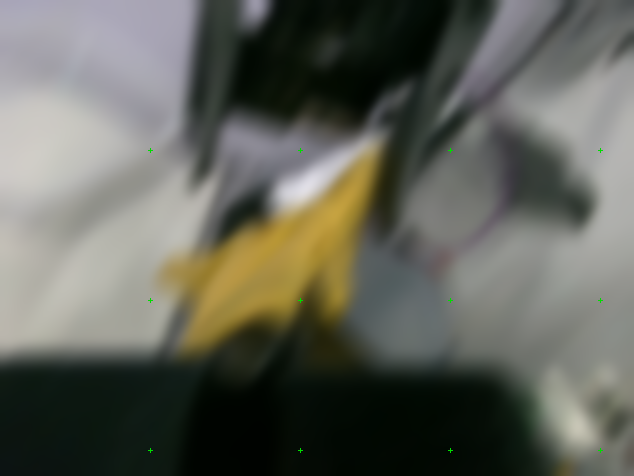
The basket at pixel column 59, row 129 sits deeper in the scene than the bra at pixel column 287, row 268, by 45.7 centimetres.
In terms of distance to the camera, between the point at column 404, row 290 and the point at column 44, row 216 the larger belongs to the point at column 404, row 290.
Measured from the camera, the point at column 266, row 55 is 19.9 centimetres away.
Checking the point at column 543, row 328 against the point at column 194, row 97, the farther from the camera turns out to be the point at column 543, row 328.
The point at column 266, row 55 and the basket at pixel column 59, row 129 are 53.3 centimetres apart.
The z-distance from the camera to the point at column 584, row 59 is 71.4 centimetres.
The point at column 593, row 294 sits 115.3 centimetres from the camera.
